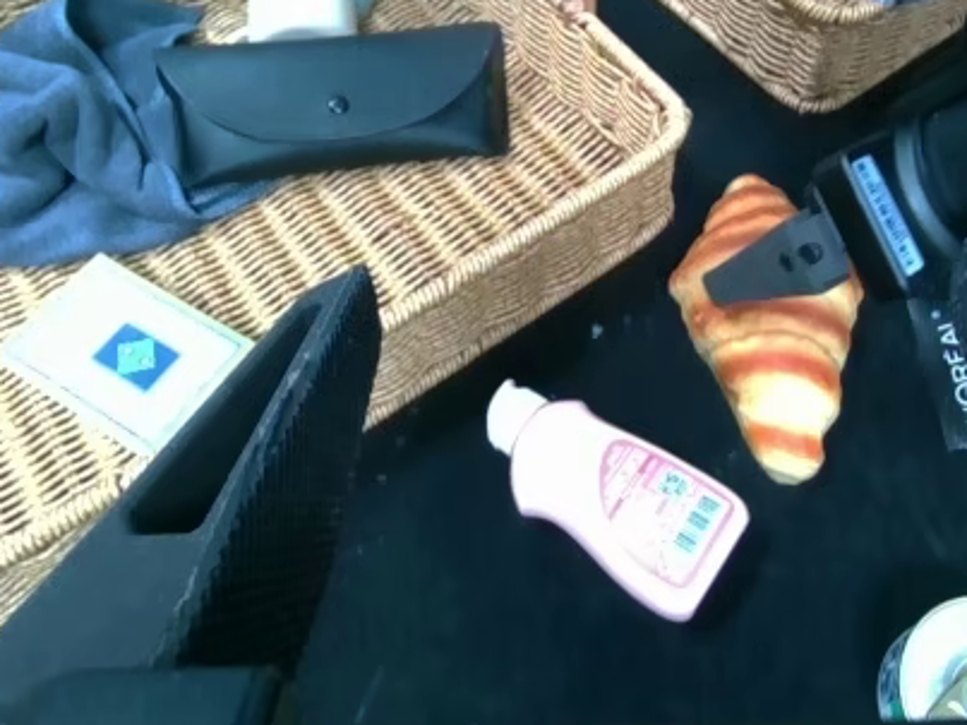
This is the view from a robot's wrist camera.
Prompt: To move the croissant toward the middle of the image, do I slide it left or right?
a. right b. left
Response: b. left

Prompt: Scanning this photo from bottom to top, which of the bottle at (646, 512) or the croissant do you reach last?
a. the croissant b. the bottle
Response: a. the croissant

Prompt: If a gradient fades the image to black at its top edge, which of the croissant or the bottle at (646, 512) would be dimmed more?
a. the croissant b. the bottle
Response: a. the croissant

